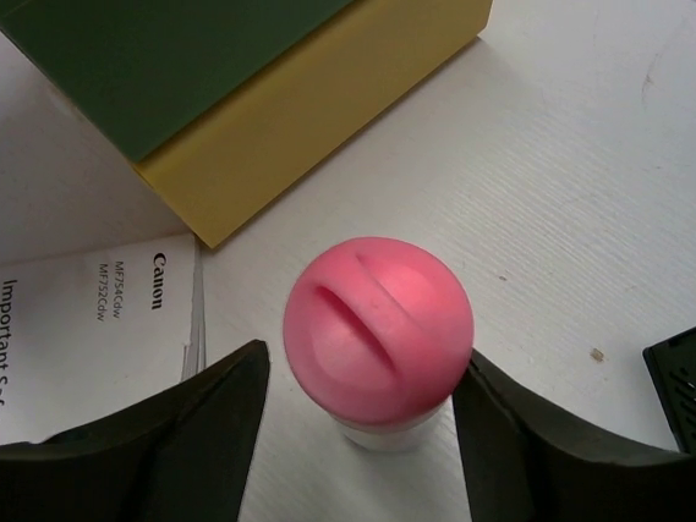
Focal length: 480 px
If the booklet at 93,333 and the pink cap at 379,318 got mixed up and traded places, where would the pink cap at 379,318 sit relative to the booklet at 93,333 afterward, right or left? -> left
When passing the booklet at 93,333 over to the pink cap at 379,318, does the object travel leftward in the photo? -> no
If the only one of the booklet at 93,333 and the pink cap at 379,318 left unmoved is the one nearest the lens, is the booklet at 93,333 left unmoved? -> no
